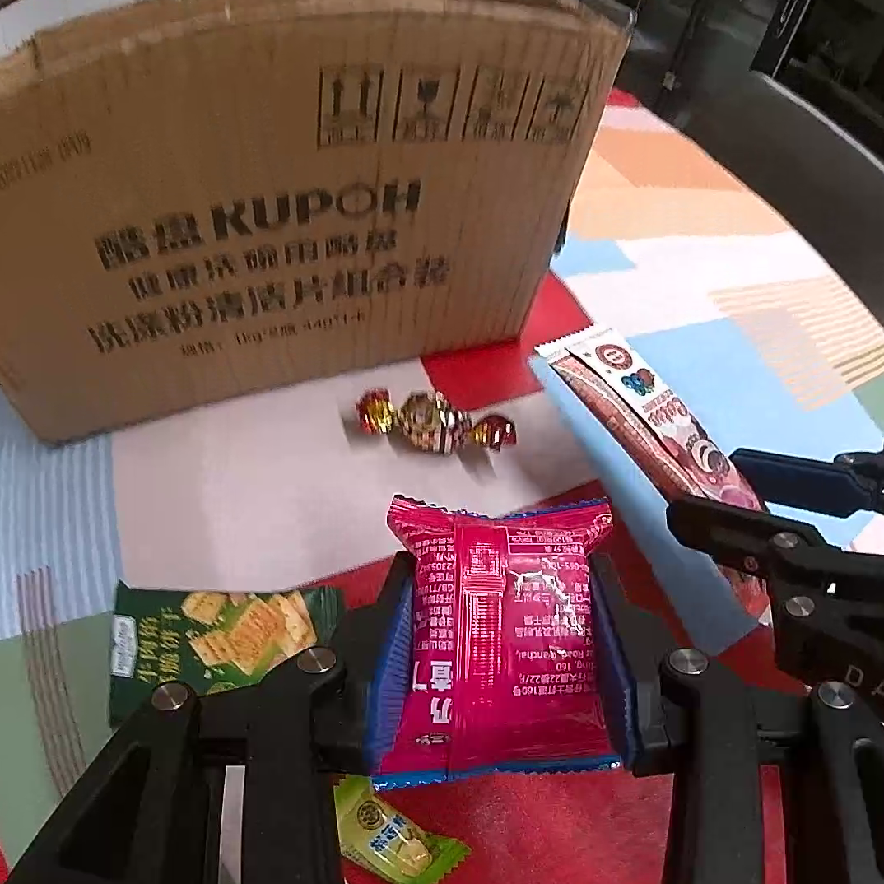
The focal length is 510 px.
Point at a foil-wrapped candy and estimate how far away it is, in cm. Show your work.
Pixel: (426, 419)
Edge pixels: (361, 398), (506, 446)
Apparent size = √((506 - 361)² + (446 - 398)²) = 153 px
Real size ≈ 5.9 cm
Distance from the camera = focal length × real size / apparent size = 510 × 5.9 / 153 = 19.7 cm
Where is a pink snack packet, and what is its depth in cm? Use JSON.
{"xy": [504, 686], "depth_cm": 9.4}
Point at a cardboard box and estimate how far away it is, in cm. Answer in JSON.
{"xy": [221, 188], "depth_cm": 11.3}
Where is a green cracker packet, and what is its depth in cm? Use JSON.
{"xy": [216, 642], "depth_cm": 13.4}
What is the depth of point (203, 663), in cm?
12.9
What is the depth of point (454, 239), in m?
0.17
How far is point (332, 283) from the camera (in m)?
0.16
